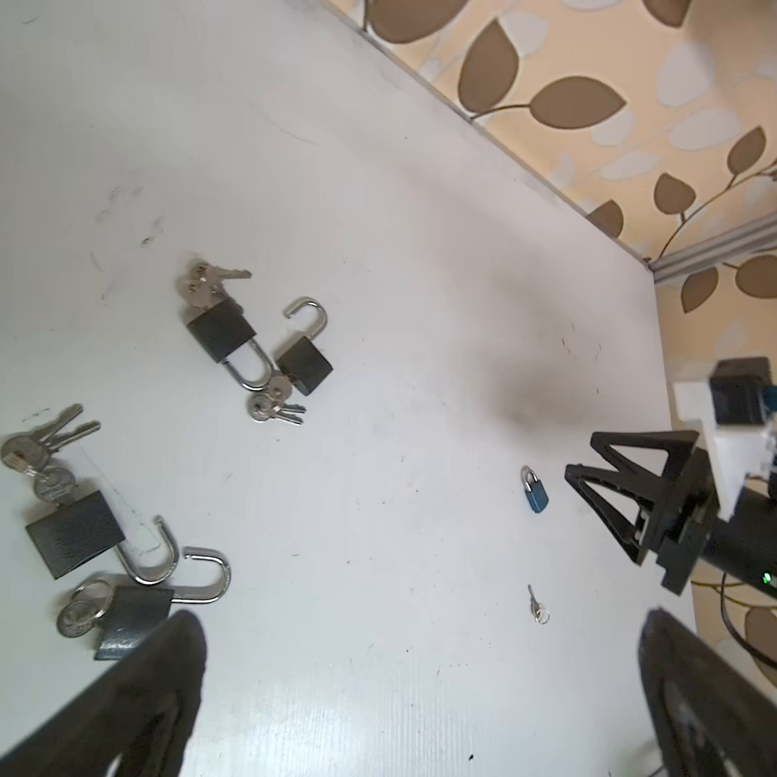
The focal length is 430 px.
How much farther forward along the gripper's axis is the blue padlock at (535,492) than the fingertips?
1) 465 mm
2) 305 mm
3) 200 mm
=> 2
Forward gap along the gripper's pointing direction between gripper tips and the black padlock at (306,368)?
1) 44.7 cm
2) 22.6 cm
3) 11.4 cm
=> 2
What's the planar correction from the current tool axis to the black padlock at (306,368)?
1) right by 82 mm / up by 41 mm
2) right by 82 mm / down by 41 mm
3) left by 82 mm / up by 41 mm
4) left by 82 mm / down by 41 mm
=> 4
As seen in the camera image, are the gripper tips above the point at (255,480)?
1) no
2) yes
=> 1
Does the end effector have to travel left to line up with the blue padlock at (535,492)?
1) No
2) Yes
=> 1
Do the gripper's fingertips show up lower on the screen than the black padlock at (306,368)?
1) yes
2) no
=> 1
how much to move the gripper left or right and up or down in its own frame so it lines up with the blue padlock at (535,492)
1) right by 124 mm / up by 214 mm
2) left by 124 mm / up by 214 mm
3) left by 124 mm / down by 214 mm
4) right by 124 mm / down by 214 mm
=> 4
